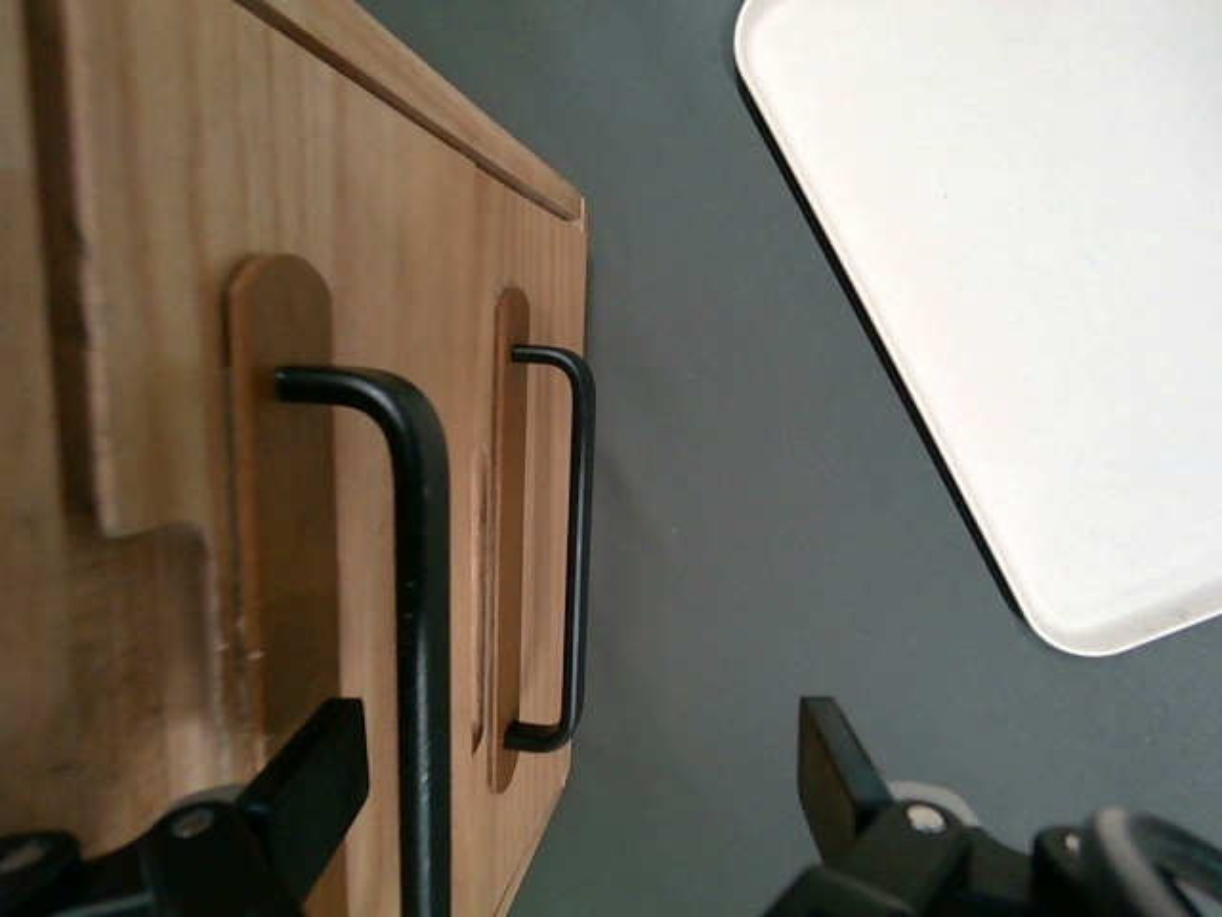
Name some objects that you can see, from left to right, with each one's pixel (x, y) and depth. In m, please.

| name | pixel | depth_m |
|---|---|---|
| wooden cabinet | [149, 149] | 0.114 |
| white tray | [1022, 201] | 0.358 |

